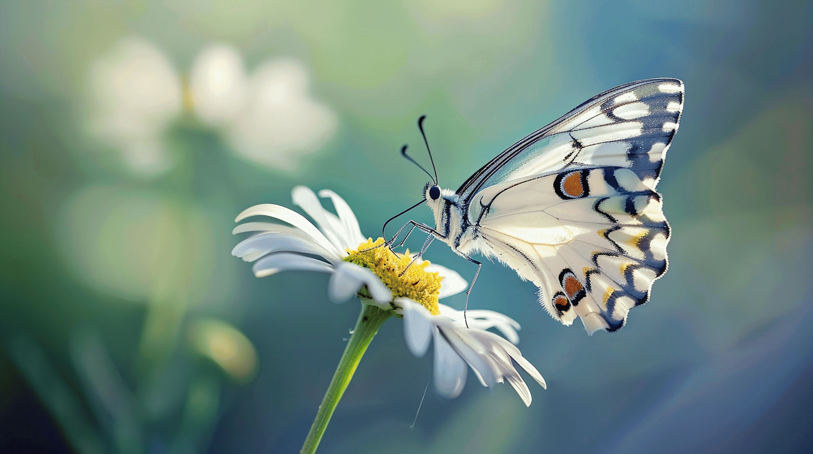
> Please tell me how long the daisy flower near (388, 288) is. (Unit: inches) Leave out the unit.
1.9
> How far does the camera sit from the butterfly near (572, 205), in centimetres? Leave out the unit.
9.9
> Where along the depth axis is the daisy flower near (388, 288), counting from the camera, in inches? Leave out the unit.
3.3
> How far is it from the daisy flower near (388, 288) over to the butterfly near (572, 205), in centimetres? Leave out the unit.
3.8
